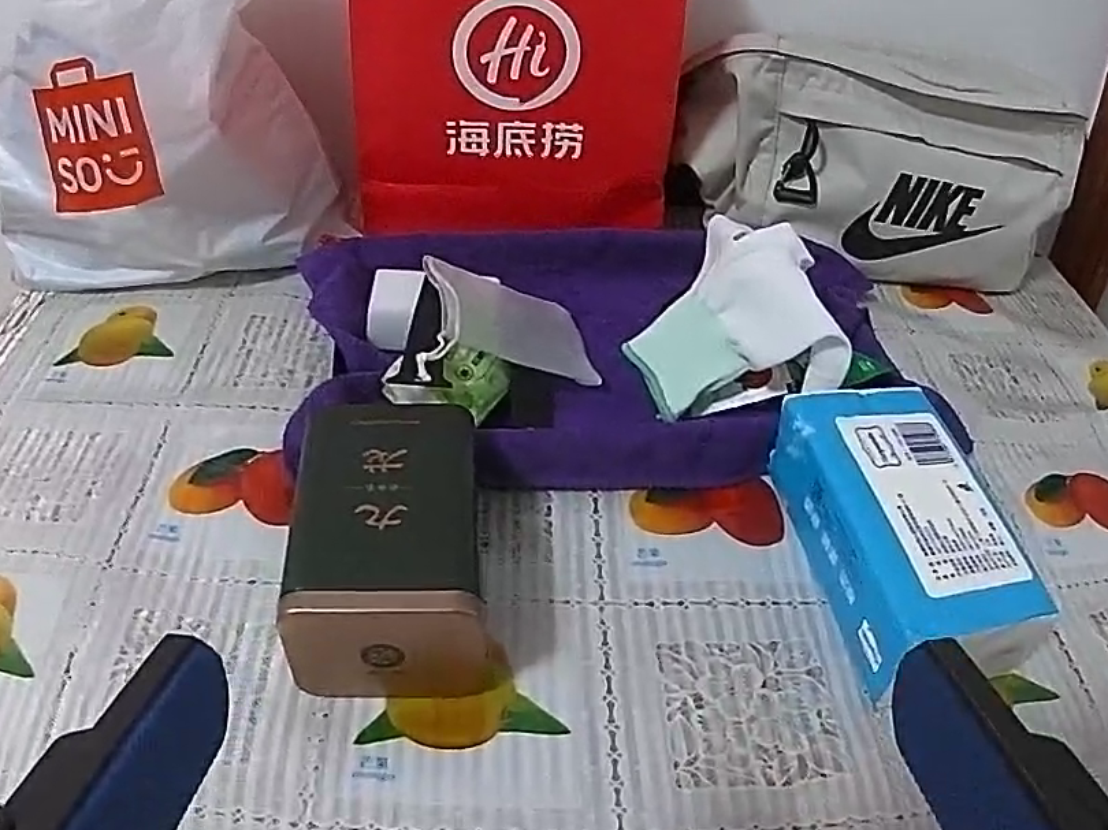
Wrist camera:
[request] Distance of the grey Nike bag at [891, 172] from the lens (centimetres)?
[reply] Approximately 58.0 centimetres.
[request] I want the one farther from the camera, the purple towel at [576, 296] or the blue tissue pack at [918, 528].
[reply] It would be the purple towel.
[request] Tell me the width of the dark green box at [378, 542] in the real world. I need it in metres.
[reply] 0.078 metres, roughly.
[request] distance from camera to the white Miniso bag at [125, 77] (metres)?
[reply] I'd say 0.429 metres.
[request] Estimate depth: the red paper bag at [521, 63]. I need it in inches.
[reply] It's about 21.1 inches away.
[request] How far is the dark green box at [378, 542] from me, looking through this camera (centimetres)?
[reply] About 32.7 centimetres from the camera.
